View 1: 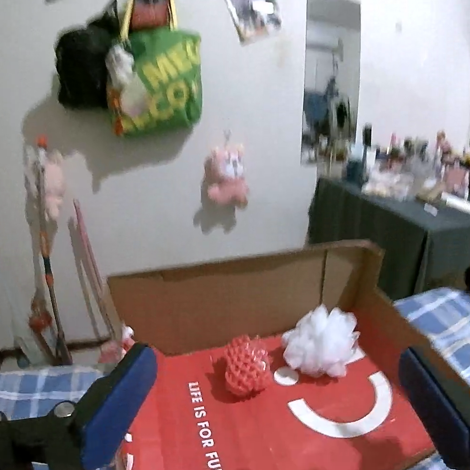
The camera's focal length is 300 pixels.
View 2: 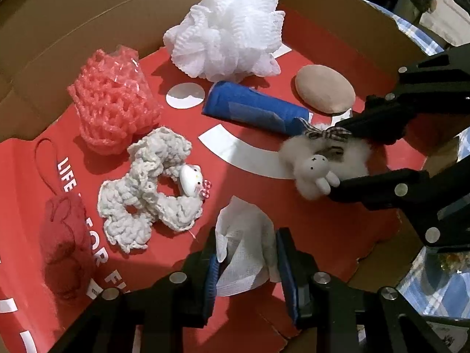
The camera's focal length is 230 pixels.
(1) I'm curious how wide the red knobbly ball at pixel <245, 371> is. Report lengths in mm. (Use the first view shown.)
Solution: 49 millimetres
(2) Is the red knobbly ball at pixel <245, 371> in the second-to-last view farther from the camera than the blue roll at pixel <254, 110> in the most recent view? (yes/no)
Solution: Yes
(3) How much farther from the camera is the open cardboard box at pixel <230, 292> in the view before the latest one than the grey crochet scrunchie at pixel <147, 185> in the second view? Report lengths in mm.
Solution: 270 millimetres
